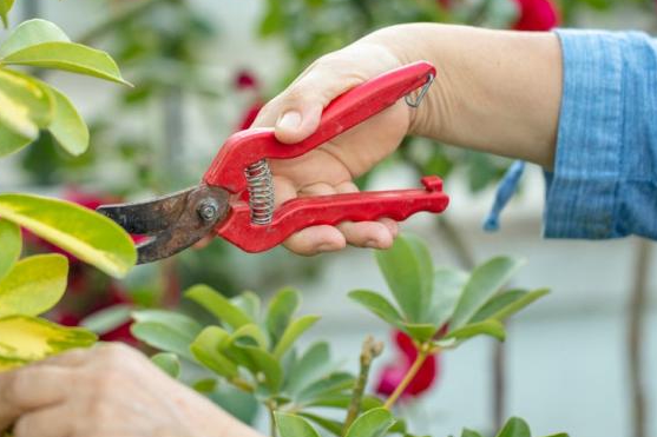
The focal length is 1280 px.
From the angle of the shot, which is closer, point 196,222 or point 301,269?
point 196,222

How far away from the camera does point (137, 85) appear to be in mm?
1732

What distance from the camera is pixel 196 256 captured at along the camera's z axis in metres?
1.66

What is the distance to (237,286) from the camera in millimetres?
1800

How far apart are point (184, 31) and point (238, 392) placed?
39.0 inches

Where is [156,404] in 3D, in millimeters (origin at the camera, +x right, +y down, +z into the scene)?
(-76, 82, 563)

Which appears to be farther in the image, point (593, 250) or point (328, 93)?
point (593, 250)

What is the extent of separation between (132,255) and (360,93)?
0.84 feet

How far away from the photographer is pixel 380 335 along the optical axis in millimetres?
2289

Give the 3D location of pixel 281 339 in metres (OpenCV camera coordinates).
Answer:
(-0.03, 0.08, 0.84)

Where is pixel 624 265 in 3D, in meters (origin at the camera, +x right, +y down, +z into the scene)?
(0.55, 0.09, 2.40)

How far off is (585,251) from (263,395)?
5.24 feet

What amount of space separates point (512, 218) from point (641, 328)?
64cm

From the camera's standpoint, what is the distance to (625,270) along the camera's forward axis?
2407 mm

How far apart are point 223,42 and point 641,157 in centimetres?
175

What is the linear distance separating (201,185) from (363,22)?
0.70 metres

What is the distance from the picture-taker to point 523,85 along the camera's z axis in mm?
886

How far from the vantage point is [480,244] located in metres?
2.32

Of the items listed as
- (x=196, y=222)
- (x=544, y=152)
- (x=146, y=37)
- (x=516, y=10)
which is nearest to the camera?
(x=196, y=222)

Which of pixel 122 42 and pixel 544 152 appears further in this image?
pixel 122 42

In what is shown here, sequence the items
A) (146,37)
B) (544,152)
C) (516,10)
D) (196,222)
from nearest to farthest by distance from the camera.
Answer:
1. (196,222)
2. (544,152)
3. (516,10)
4. (146,37)

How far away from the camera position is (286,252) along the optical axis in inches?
76.4

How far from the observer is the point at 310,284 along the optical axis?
2.04 meters
